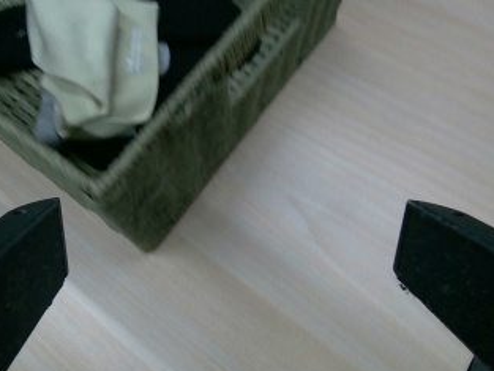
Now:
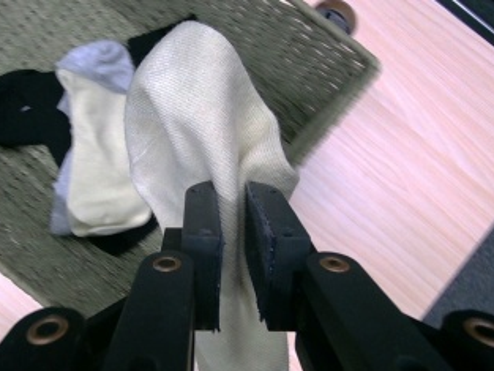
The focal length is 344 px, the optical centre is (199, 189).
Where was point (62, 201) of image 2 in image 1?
[48, 103]
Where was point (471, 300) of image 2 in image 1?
out of view
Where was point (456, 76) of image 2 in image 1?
out of view
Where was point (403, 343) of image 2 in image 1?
on the gripper
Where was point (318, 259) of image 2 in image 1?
on the gripper
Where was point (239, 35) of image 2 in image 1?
out of view
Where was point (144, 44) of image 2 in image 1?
out of view
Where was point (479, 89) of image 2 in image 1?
out of view
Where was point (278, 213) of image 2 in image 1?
on the gripper
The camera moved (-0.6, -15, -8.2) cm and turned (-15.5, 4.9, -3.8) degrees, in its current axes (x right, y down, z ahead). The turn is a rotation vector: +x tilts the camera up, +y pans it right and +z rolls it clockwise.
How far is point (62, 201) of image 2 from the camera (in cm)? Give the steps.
Same point in image 1: (48, 103)
Lens distortion: small
With the camera's turn undone = (48, 103) rotated by (15.5, -4.9, 3.8) degrees = (0, -26)
Parallax in y = -26 - 201 = -227 px
Pixels from centre = -26 - 189 = -215 px
Depth = (focal length * move down - pixels from centre * move ahead) / parallax = (344 * (-15) - (-215) * (-8.2)) / (-227) = (-5160 - 1763) / (-227) = -6923 / (-227) = 30.5 cm
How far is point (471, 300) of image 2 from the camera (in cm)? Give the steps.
Same point in image 1: out of view, so can't triangulate
Depth ≈ 94.6 cm
